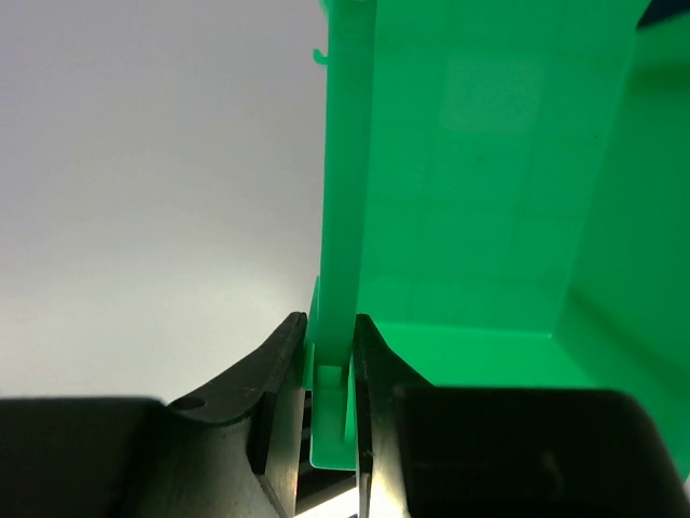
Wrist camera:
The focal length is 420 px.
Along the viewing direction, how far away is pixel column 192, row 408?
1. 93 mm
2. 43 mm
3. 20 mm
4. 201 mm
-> 2.
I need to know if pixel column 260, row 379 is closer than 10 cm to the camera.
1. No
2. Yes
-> 2.
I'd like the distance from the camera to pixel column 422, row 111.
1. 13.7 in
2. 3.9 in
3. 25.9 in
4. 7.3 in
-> 4.
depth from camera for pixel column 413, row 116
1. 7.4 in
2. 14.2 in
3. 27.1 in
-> 1.
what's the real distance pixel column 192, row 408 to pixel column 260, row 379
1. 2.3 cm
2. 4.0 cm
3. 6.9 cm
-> 2.
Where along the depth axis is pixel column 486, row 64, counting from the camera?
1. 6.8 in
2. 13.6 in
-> 1.
